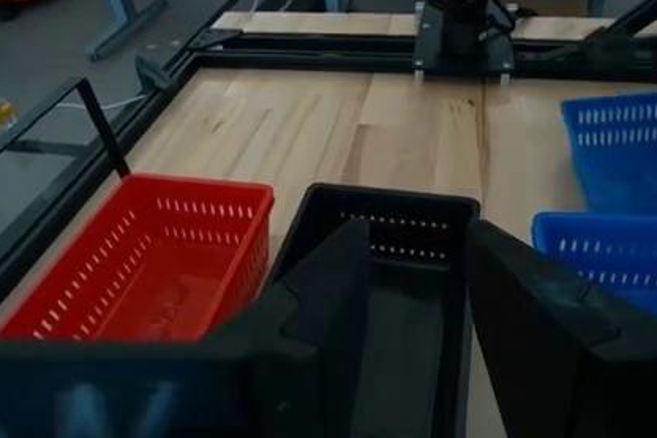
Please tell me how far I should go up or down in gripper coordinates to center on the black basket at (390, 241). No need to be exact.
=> 5 in down.
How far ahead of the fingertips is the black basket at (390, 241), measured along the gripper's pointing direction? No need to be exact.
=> Roughly 9 in.
